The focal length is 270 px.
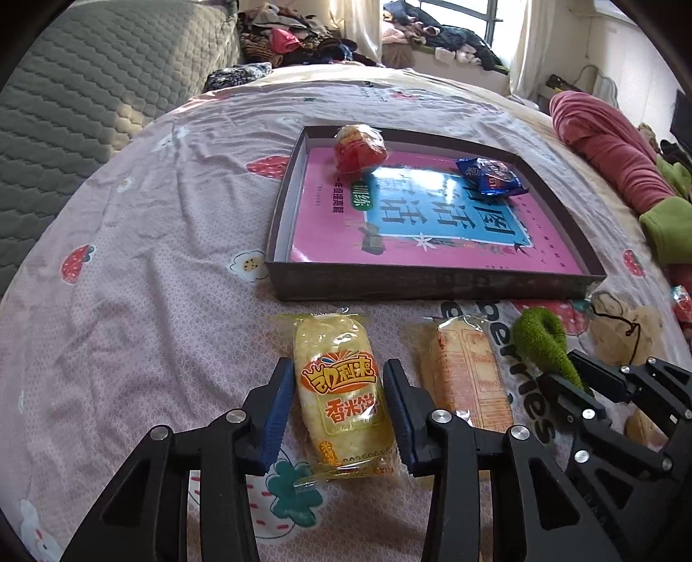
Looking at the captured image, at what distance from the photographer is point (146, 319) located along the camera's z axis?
15.0 centimetres

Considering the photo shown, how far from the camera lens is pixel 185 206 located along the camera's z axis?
0.228m

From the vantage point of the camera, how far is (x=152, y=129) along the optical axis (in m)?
0.375

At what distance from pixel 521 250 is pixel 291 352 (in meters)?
0.221

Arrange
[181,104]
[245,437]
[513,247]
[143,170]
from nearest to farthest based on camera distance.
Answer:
[245,437]
[513,247]
[143,170]
[181,104]

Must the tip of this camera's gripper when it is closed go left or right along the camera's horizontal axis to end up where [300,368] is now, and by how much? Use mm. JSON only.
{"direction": "left", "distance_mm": 19}

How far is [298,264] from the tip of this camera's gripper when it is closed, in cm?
6.2

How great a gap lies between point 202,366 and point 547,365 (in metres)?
0.210

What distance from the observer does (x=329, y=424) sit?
4.10 inches

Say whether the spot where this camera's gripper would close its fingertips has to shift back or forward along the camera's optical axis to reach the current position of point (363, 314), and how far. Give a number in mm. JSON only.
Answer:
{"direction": "forward", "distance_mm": 39}

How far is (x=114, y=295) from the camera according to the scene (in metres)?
0.158

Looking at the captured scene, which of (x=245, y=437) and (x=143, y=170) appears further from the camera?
(x=143, y=170)

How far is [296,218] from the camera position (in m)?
0.214

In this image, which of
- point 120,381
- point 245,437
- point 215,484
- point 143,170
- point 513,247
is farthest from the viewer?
point 143,170

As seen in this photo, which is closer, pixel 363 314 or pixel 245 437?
pixel 245 437

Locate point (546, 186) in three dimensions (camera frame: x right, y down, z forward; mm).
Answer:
(258, -138, 241)

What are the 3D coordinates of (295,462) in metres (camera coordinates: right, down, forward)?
(-0.022, 0.081, 0.111)

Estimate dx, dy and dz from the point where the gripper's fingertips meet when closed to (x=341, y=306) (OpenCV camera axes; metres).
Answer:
(0.000, -0.028, 0.042)

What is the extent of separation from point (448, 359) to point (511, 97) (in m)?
2.960

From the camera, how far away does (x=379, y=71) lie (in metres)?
0.908

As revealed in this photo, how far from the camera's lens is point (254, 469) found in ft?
0.214

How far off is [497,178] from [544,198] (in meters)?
0.083

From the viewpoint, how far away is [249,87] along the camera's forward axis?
1.728 feet

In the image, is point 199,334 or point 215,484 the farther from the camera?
point 199,334

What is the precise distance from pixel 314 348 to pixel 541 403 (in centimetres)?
15.0

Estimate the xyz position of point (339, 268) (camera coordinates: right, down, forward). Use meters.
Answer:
(-0.001, -0.016, 0.155)

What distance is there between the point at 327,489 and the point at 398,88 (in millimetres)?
810
